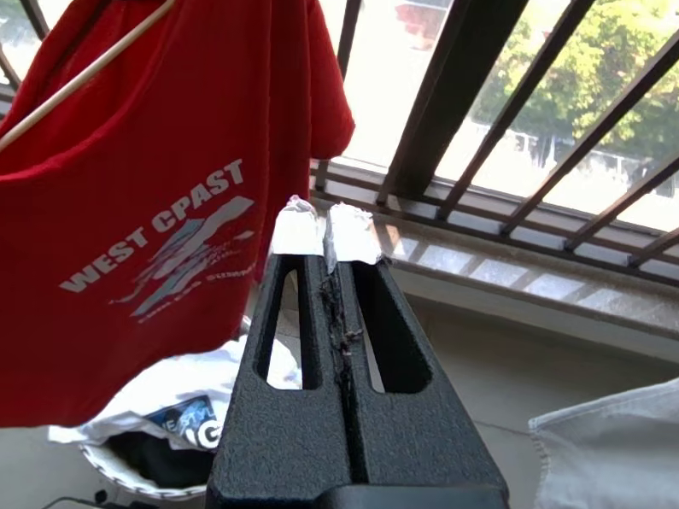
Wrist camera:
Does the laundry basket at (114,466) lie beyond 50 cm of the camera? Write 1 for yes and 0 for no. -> 1
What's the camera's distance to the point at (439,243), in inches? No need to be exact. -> approximately 44 in
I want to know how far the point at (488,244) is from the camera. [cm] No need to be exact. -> approximately 112 cm
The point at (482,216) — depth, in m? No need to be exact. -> approximately 1.11 m
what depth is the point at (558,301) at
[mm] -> approximately 1095 mm
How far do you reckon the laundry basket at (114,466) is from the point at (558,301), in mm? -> approximately 858 mm
